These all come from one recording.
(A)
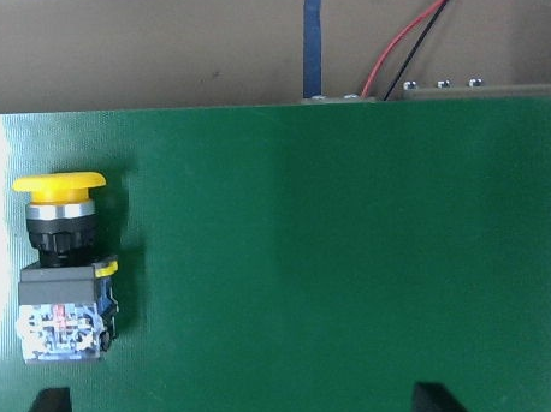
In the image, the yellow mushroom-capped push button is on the left.
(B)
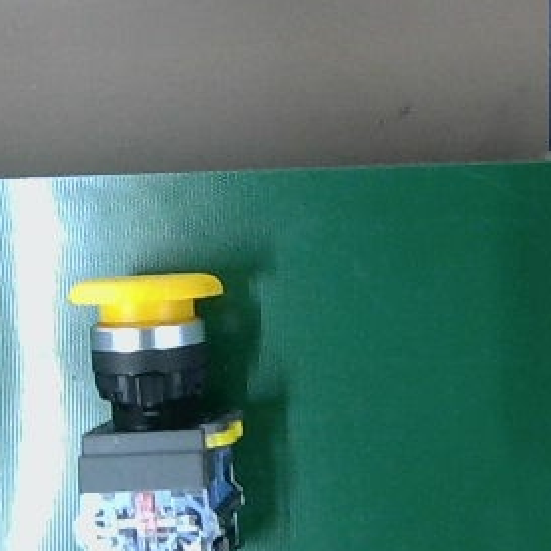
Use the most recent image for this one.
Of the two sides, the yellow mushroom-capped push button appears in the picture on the left.
